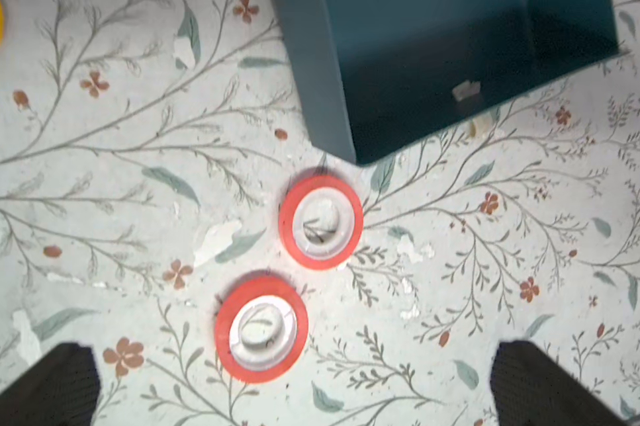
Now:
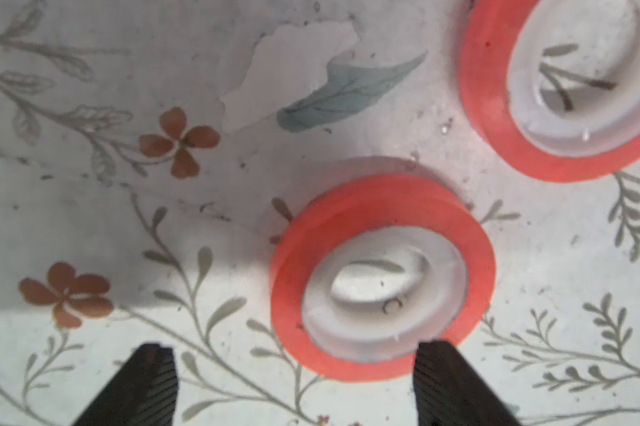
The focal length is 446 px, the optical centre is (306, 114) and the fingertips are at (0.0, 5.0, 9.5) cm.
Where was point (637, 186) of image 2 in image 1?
[359, 271]
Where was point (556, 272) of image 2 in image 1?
[339, 317]
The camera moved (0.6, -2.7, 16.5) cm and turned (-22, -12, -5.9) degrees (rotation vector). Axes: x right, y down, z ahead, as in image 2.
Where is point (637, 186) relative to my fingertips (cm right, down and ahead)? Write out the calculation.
Same point in image 1: (359, 271)
Lens distortion: small
Corrected for the turn = (359, 271) rotated by (22, 12, 5.9) degrees = (445, 106)
Parallax in x = 445 − 637 = -192 px
Pixels from centre = 445 − 306 = 139 px
Depth = (focal length × move right − pixels from centre × move ahead) ÷ parallax = (446 × 0.6 − 139 × 16.5) ÷ (-192) = (267.6 − 2293.5) ÷ (-192) = -2025.9 ÷ (-192) = 10.6 cm
Right of the camera = (x − centre x) × depth ÷ focal length = (637 − 306) × 10.6 ÷ 446 = 7.9 cm
Down from the camera = (y − centre y) × depth ÷ focal length = (186 − 114) × 10.6 ÷ 446 = 1.7 cm
From the fingertips = (right, down, depth) − fingertips = (7.9, 1.7, 10.6) − (0.0, 5.0, 9.5) = (7.9, -3.3, 1.1) cm
If I closed now, would that point be between the fingertips? no
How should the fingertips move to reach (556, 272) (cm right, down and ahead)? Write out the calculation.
Same point in image 1: (339, 317)
Lens distortion: small
Corrected for the turn = (339, 317) rotated by (22, 12, 5.9) degrees = (418, 143)
Parallax in x = 418 − 556 = -138 px
Pixels from centre = 418 − 306 = 112 px
Depth = (focal length × move right − pixels from centre × move ahead) ÷ parallax = (446 × 0.6 − 112 × 16.5) ÷ (-138) = (267.6 − 1848) ÷ (-138) = -1580.4 ÷ (-138) = 11.5 cm
Right of the camera ≈ 6.6 cm
Down from the camera ≈ 3.8 cm
From the fingertips = (right, down, depth) − fingertips = (6.6, 3.8, 11.5) − (0.0, 5.0, 9.5) = (6.6, -1.2, 2.0) cm
If I closed now, would that point be between the fingertips? no
